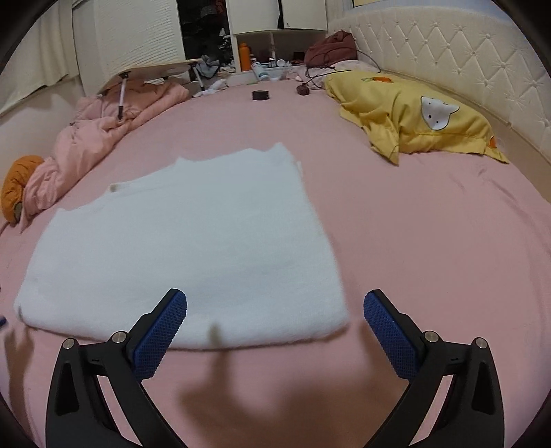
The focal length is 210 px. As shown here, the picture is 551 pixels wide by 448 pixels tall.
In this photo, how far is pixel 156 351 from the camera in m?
0.068

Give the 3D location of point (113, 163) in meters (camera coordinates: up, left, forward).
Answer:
(0.198, 0.470, 0.462)

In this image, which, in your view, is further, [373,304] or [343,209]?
[343,209]

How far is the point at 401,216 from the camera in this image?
0.692 ft

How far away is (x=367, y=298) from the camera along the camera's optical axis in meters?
0.106

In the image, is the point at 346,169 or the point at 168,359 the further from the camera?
the point at 346,169

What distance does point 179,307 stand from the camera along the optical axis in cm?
9.8

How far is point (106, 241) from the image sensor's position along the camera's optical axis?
21.2 centimetres

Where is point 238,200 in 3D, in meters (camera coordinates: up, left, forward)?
(0.033, 0.038, 0.223)

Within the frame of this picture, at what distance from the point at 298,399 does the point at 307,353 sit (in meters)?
0.036

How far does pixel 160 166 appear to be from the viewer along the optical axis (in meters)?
0.363

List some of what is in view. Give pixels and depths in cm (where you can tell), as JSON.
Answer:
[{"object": "orange cushion", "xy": [17, 186]}, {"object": "white garment", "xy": [193, 248], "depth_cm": 19.1}, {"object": "yellow pillow", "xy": [413, 117], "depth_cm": 27.4}, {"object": "padded headboard", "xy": [465, 59]}, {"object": "crumpled pink blanket", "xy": [103, 138], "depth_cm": 51.2}, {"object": "pink bed sheet", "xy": [430, 241], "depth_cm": 18.1}]

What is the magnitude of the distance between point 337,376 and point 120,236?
27.0 centimetres

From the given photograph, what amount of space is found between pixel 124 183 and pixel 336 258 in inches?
15.15

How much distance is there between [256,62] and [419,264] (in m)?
1.528

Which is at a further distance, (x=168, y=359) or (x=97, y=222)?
(x=97, y=222)

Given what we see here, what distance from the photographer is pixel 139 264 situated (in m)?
0.189

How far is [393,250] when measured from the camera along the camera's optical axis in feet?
0.598
